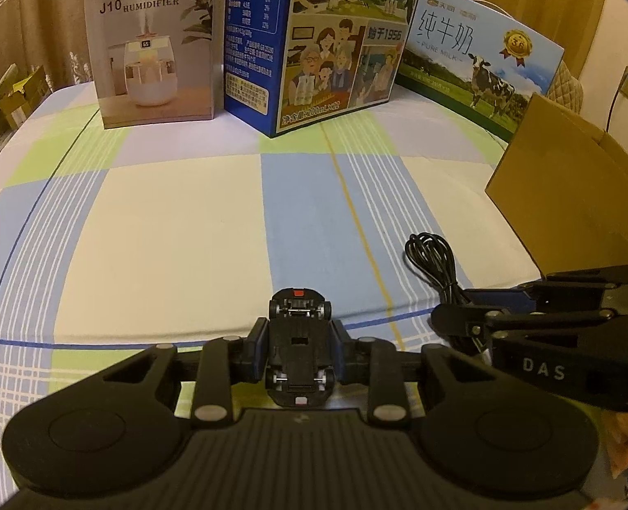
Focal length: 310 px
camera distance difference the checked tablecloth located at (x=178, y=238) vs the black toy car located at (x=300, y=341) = 5.3 cm
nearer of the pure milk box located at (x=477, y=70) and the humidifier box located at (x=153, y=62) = The humidifier box
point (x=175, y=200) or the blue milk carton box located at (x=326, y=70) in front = Point (x=175, y=200)
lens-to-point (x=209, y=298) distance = 17.3 cm
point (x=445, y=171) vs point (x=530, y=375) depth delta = 20.9 cm
